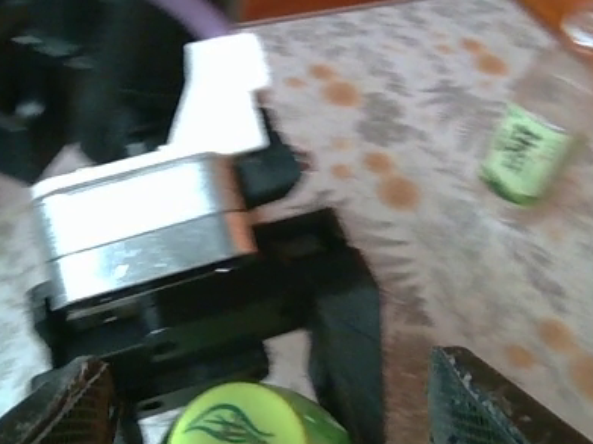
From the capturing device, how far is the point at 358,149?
23.16 inches

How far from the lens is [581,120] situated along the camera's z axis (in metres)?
0.448

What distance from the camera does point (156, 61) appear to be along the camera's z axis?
18.6cm

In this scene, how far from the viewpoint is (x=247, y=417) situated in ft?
0.404

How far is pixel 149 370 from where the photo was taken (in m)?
0.191

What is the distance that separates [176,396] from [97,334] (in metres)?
0.041

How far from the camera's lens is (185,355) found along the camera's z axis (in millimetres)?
189

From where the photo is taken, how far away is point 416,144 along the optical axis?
59.9 centimetres

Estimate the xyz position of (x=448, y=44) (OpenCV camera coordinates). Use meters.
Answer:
(0.184, -0.216, 0.718)

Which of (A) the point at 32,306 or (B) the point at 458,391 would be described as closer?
(B) the point at 458,391

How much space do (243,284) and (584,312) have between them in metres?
0.405

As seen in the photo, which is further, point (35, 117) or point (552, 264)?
point (552, 264)

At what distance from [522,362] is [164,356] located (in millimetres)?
353

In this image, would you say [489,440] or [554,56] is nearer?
[489,440]

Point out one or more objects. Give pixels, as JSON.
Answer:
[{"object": "clear bottle", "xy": [546, 108]}]

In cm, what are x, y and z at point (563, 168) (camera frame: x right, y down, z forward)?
(21.6, -4.4, 48.9)

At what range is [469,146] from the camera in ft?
1.992

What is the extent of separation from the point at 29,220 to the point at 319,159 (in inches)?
10.62
